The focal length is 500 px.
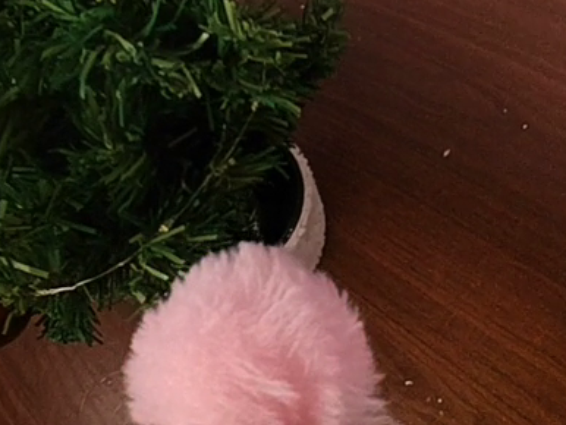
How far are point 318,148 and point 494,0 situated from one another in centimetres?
19.1

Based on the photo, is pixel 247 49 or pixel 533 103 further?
pixel 533 103

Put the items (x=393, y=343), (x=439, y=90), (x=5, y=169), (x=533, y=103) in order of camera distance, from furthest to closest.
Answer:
(x=439, y=90) > (x=533, y=103) > (x=393, y=343) > (x=5, y=169)

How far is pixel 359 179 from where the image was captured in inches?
13.42

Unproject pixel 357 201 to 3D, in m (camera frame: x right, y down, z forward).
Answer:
(0.050, -0.007, 0.335)

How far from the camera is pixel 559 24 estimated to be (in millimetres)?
325

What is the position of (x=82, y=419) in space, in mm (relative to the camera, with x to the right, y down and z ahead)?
(-149, 164, 341)

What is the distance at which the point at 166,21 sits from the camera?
0.14m

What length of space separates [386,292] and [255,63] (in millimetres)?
197

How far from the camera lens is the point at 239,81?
0.15 meters

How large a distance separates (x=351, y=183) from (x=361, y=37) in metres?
0.13

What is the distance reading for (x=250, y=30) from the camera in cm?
14.1

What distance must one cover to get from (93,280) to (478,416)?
222mm

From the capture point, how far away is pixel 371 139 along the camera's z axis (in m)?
0.35

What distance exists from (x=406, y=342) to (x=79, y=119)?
22.8 cm

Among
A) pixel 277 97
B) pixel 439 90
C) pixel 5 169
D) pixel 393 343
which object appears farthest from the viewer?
pixel 439 90

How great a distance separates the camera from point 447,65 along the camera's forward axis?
34.8 cm

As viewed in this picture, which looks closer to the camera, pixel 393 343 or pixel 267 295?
pixel 267 295

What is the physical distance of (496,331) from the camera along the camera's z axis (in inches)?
10.65

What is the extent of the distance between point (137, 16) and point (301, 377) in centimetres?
11.1

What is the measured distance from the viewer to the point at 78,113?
0.450ft

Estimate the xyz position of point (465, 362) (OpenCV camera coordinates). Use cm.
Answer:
(10.7, 8.9, 27.1)
